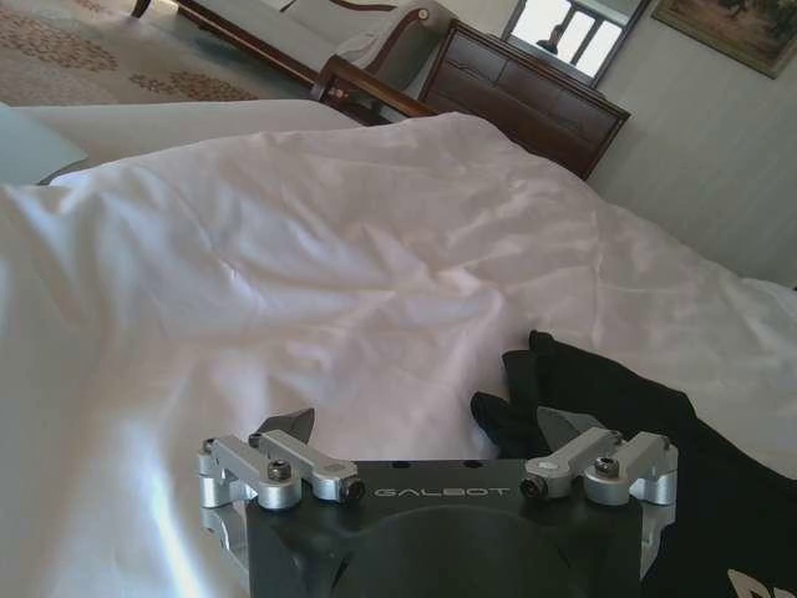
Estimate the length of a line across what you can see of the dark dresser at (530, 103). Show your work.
Actual size ≈ 110.4 cm
Edges: (437, 60), (610, 141)
Size in pixels = sqrt((610 - 437)^2 + (141 - 60)^2) = 191 px
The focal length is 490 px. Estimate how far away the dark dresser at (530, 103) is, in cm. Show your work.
Depth = focal length * actual size / size in pixels = 490 * 110.4 / 191 = 283.2 cm
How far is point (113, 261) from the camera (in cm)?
30.4
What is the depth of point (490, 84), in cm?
284.8
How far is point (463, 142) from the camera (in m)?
1.207
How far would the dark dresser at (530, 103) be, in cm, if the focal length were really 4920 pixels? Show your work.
Depth = focal length * actual size / size in pixels = 4920 * 110.4 / 191 = 2843.8 cm
